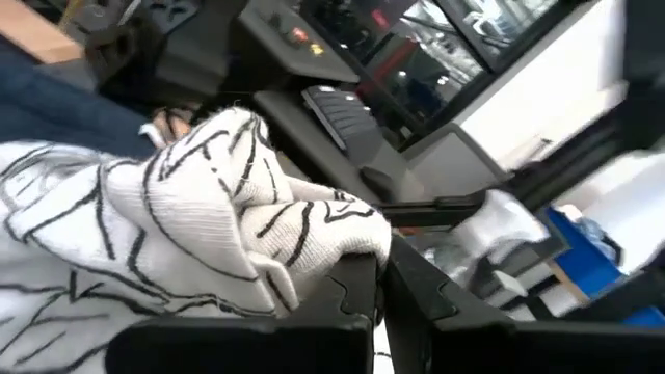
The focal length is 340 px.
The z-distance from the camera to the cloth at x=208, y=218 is 8.6 cm.
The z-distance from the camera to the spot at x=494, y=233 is 29.6 cm.
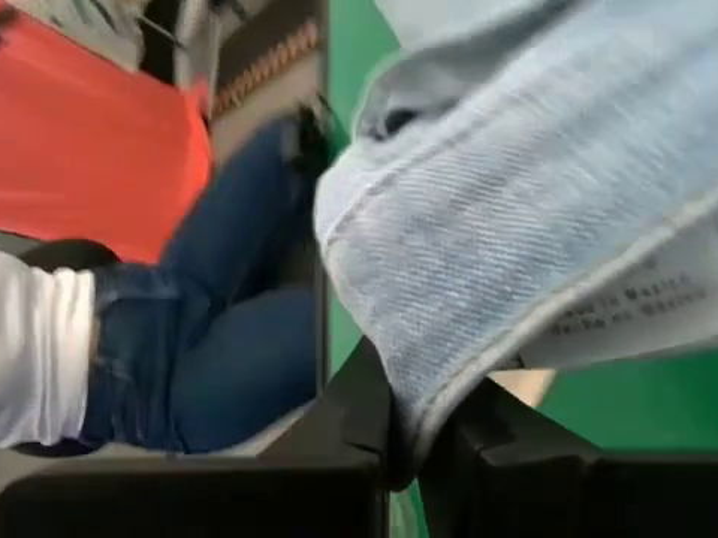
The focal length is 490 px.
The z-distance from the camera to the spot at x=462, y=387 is 7.2 cm.
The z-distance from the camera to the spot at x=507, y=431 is 6.2 cm.
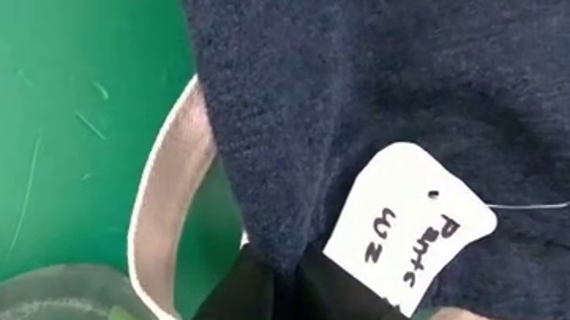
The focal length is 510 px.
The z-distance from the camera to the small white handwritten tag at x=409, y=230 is 14.2 cm.
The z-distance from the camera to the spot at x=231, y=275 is 8.4 cm.
